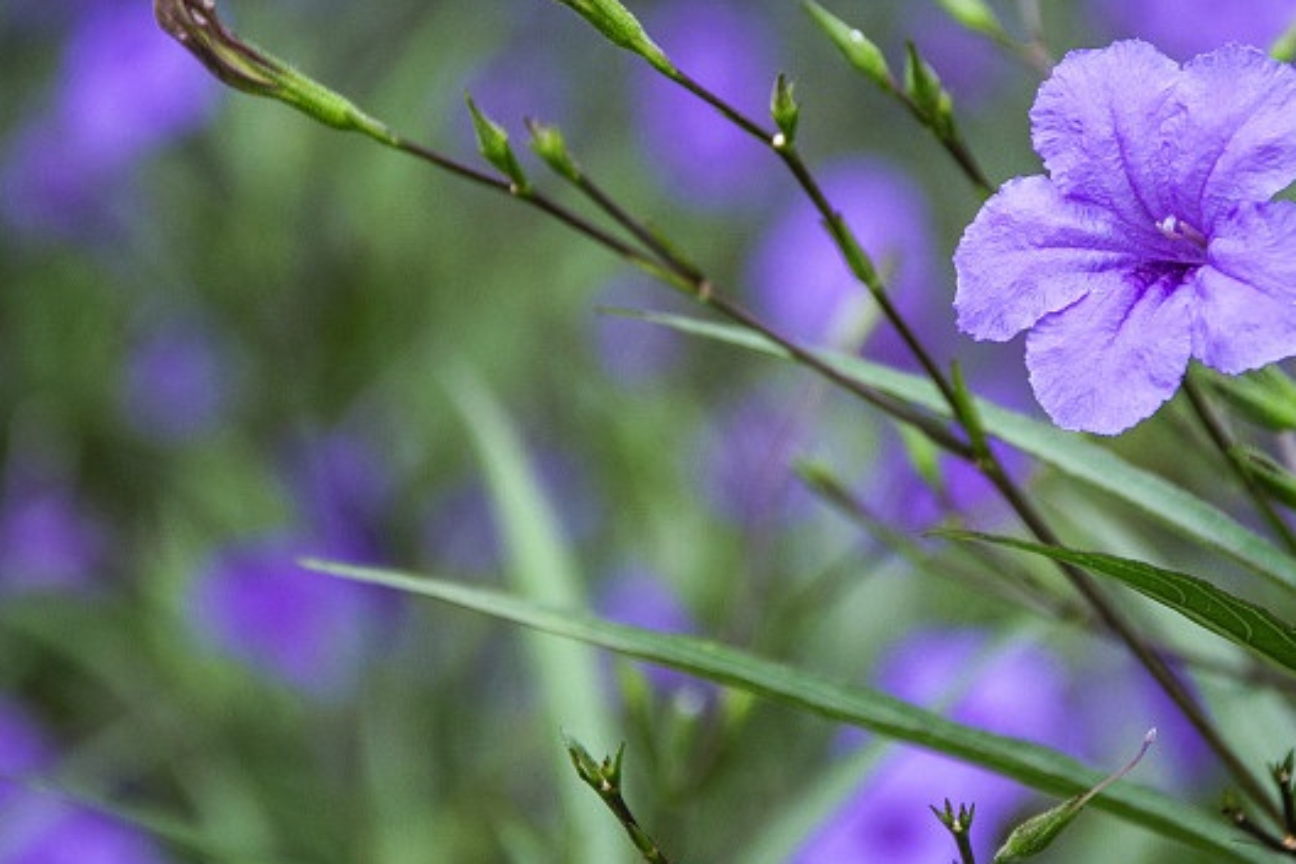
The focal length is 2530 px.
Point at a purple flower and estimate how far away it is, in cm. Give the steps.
Position in the image: (1154, 231)
Endpoints: (1032, 389), (1292, 69)
Apparent size = √((1292 − 1032)² + (389 − 69)²) = 412 px
True size ≈ 4.8 cm
Depth = focal length × true size / apparent size = 2530 × 4.8 / 412 = 29.5 cm
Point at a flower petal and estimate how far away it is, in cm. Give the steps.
Position in the image: (1110, 128)
Endpoints: (1105, 47), (1120, 219)
Apparent size = √((1120 − 1105)² + (219 − 47)²) = 173 px
True size ≈ 2.0 cm
Depth = focal length × true size / apparent size = 2530 × 2.0 / 173 = 29.2 cm
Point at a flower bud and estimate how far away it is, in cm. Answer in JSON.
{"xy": [244, 57], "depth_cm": 32.7}
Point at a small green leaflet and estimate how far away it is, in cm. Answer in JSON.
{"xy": [1253, 634], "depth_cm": 29.0}
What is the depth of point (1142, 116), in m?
0.296
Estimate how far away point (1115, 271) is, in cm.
30.0
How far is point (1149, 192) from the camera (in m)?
0.299
